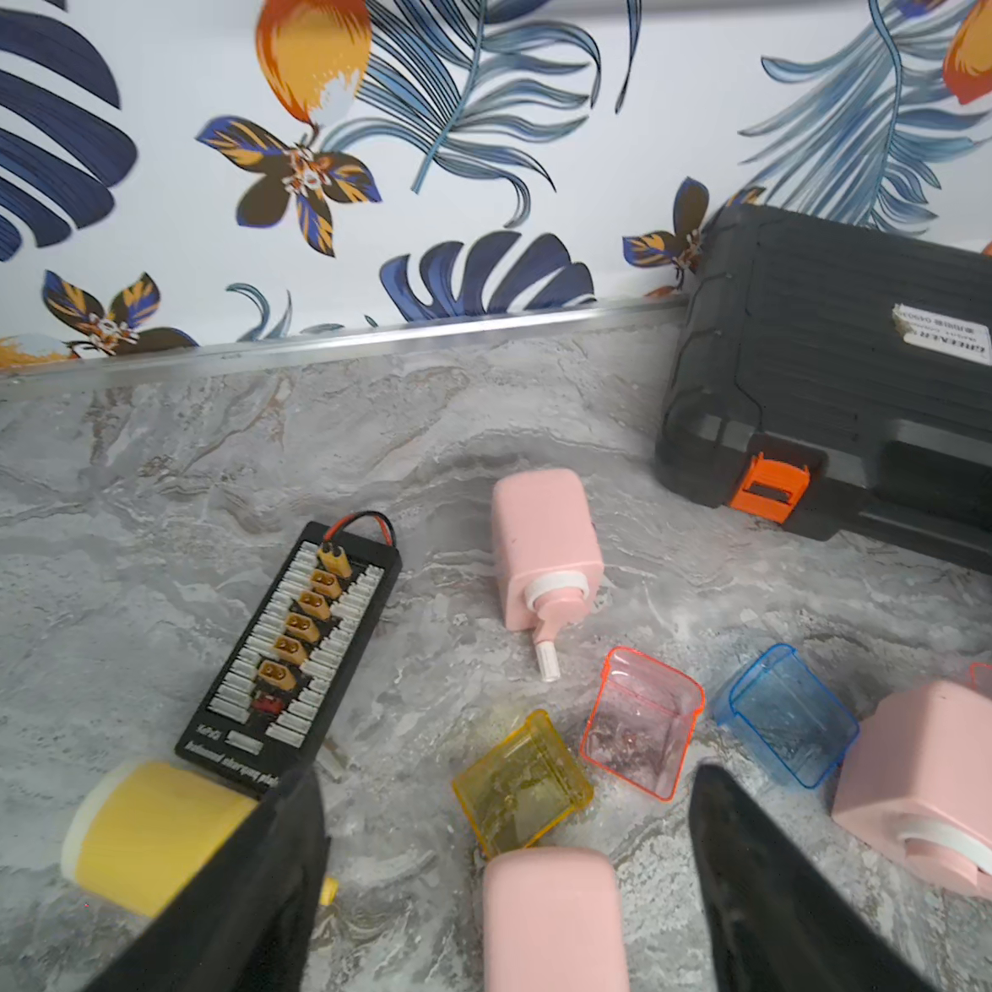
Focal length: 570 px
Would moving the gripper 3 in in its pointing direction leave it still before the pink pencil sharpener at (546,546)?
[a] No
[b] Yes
[b] Yes
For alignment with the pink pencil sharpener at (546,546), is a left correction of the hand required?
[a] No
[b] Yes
[a] No
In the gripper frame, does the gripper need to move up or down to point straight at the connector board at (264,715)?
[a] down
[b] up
[a] down
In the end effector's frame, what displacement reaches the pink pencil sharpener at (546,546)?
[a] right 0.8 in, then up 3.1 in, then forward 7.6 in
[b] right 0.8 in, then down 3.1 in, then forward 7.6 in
[b] right 0.8 in, then down 3.1 in, then forward 7.6 in
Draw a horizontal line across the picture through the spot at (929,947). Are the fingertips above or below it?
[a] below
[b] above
[b] above
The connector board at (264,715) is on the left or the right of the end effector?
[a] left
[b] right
[a] left
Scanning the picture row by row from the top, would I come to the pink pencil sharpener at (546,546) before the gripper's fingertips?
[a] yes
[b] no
[a] yes
